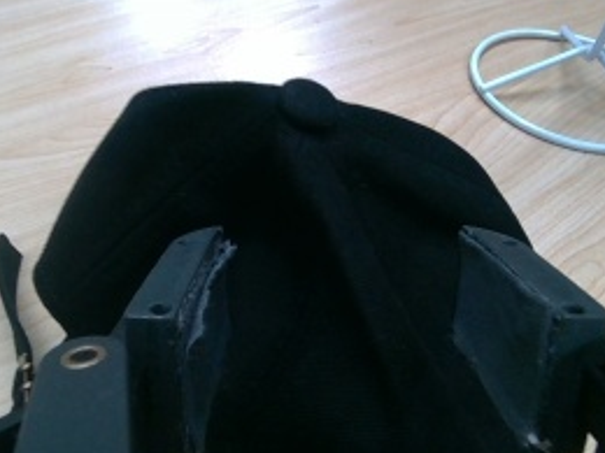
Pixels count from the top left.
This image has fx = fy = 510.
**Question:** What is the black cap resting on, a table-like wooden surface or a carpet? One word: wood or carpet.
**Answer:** Wood

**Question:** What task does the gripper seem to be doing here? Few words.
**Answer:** Picking up a cap

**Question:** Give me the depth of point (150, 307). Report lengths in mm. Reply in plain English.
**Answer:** Approximately 72 millimetres.

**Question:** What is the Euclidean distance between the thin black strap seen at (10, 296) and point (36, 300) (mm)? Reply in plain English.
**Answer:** About 11 millimetres, straight-line.

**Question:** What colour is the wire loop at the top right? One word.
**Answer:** White

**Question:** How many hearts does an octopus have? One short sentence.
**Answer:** An octopus has three hearts.

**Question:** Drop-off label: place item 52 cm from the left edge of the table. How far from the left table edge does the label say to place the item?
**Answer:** The label says to place it 52 cm from the left edge.

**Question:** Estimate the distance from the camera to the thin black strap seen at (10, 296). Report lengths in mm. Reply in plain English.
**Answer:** Close to 211 millimetres.

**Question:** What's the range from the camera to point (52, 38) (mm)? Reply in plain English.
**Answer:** About 347 millimetres.

